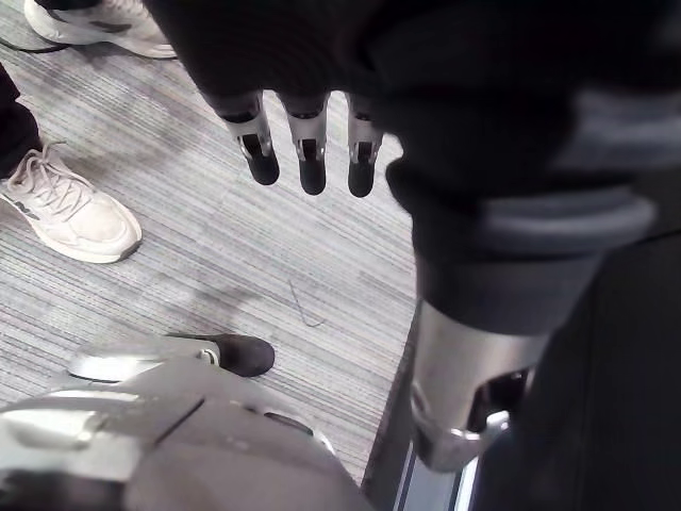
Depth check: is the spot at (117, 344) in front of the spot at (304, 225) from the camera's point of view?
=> yes
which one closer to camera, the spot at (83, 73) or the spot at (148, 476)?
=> the spot at (148, 476)
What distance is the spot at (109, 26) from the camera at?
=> 22.2 inches
